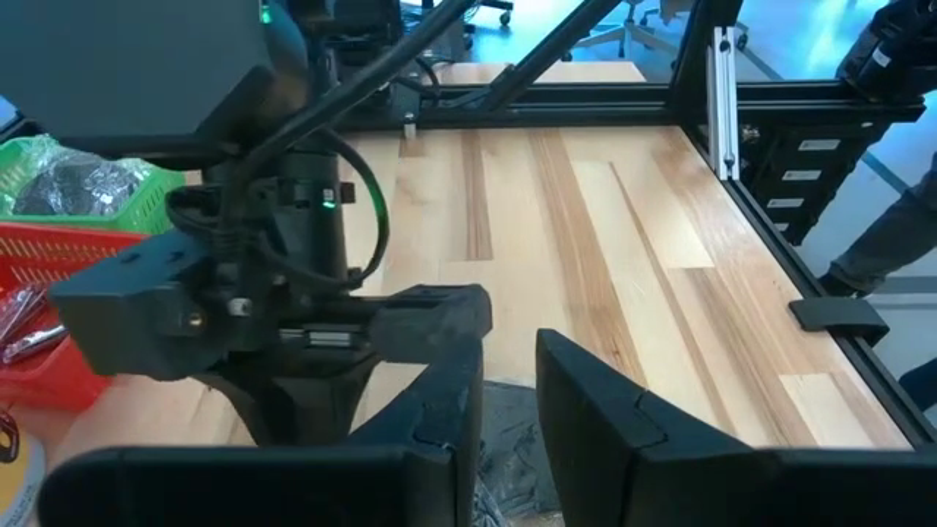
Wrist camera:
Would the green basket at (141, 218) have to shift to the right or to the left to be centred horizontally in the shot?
Right
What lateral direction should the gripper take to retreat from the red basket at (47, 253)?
Right
